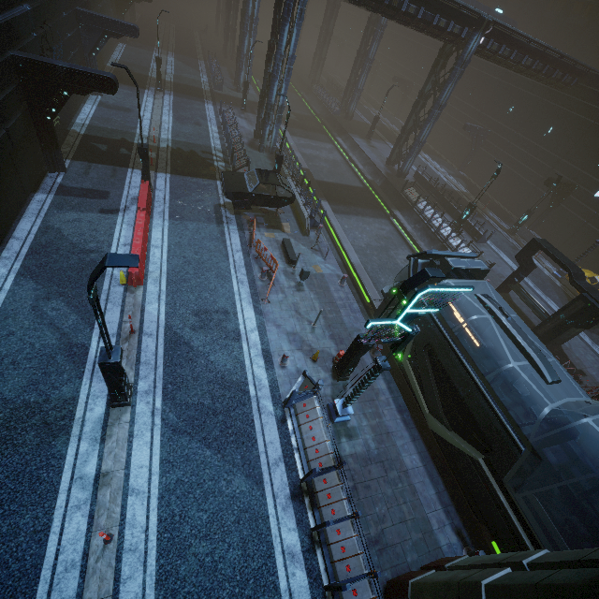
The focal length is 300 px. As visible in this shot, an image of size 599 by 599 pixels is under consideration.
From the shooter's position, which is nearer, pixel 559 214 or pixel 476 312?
pixel 476 312

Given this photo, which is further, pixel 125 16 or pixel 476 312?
pixel 125 16

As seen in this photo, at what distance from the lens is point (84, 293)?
11258mm

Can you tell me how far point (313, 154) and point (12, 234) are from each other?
25.3 m

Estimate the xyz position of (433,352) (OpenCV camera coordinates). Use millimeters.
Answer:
(4901, 1930, 10930)

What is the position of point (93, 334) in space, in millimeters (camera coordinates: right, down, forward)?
(-7090, 1206, 10289)

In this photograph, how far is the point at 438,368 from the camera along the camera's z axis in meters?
10.7

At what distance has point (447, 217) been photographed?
85.9 ft

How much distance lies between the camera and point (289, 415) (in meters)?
10.3

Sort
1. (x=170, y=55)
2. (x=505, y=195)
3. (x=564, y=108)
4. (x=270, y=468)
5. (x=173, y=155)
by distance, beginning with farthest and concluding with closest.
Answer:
(x=170, y=55) → (x=505, y=195) → (x=564, y=108) → (x=173, y=155) → (x=270, y=468)

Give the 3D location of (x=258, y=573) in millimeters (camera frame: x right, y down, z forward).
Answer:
(-1006, 6763, 7398)

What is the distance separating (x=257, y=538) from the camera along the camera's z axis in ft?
25.7

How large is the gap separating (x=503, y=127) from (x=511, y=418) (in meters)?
36.9

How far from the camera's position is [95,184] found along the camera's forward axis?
51.7ft

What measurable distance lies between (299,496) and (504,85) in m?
43.8

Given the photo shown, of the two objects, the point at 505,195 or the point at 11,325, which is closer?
the point at 11,325

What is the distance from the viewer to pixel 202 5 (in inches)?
2719

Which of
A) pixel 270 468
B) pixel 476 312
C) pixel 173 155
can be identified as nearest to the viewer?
pixel 270 468

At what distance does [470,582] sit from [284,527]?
4512mm

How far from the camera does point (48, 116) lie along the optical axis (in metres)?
13.8

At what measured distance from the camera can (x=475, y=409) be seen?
30.3 feet

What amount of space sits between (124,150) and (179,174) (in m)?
3.82

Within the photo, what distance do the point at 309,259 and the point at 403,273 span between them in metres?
7.51
